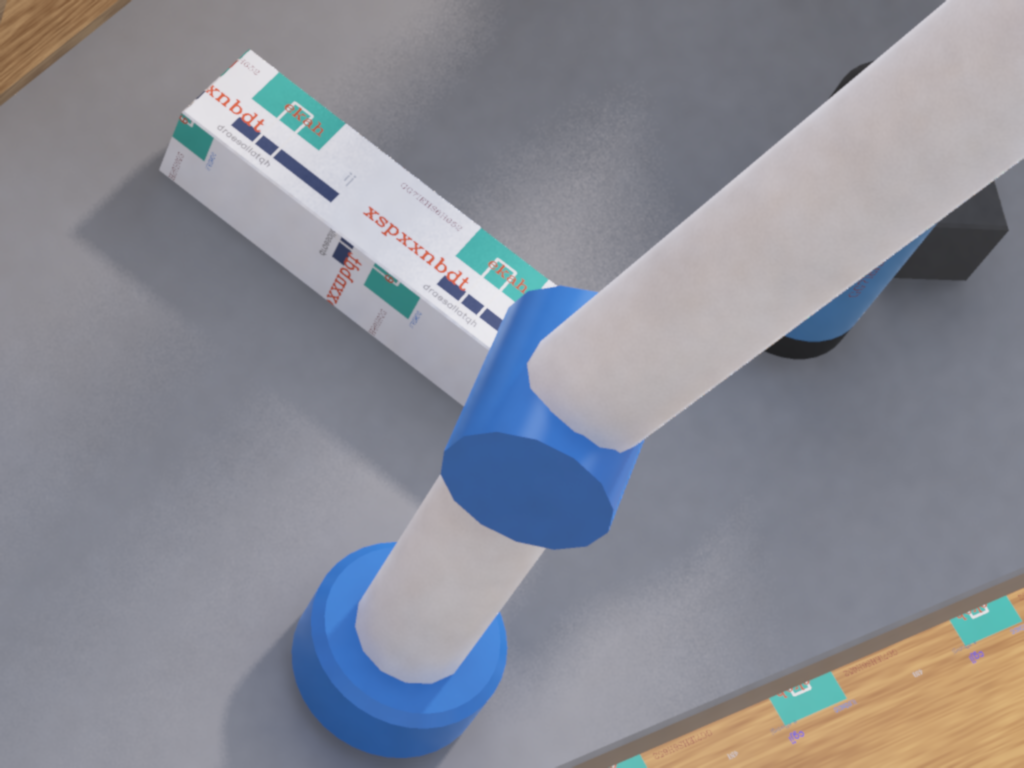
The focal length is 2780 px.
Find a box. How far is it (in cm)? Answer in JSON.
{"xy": [348, 221], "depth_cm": 107.4}
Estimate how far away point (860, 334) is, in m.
1.184
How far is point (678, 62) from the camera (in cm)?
122.9
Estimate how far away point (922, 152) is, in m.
0.701
